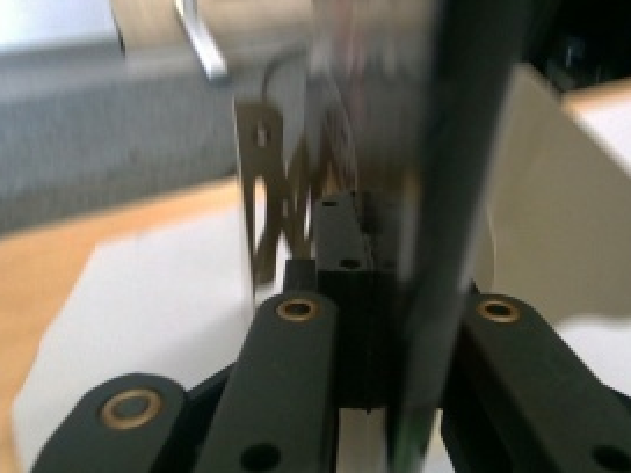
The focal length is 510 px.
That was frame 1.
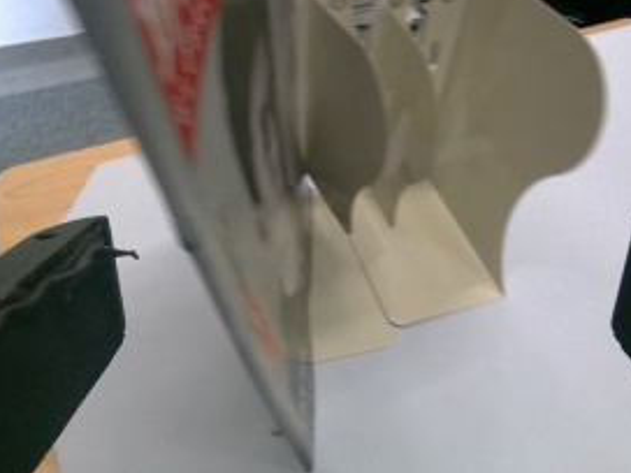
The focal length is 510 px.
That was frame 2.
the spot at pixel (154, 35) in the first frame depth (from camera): 175 centimeters
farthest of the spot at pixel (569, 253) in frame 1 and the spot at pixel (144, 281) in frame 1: the spot at pixel (144, 281) in frame 1
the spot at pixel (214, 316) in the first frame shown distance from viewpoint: 36 centimeters
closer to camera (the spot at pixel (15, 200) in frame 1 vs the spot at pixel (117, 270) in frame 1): the spot at pixel (117, 270) in frame 1
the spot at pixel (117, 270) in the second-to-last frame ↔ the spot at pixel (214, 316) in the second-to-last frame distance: 8 centimeters
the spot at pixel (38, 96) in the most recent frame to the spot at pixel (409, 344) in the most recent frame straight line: 157 centimeters
